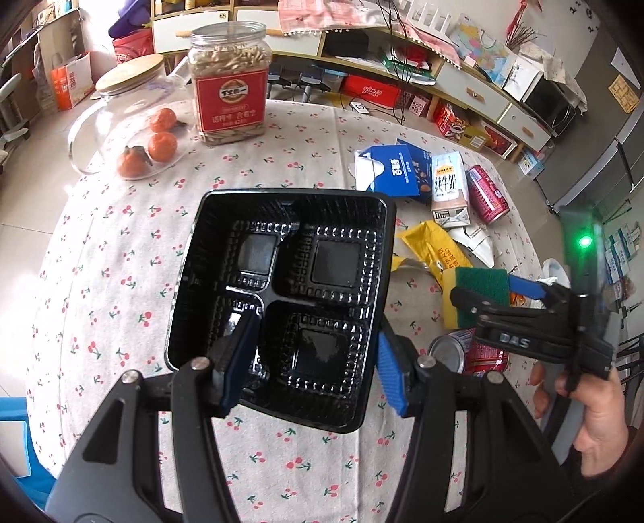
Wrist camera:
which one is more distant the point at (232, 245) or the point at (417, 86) I'd go with the point at (417, 86).
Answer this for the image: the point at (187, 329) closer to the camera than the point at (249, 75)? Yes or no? yes
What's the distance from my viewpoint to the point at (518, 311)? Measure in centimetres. I'd say 12.9 cm.
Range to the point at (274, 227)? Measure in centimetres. Depth: 15.6 cm.
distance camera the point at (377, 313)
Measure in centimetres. Estimated at 10.6 cm.
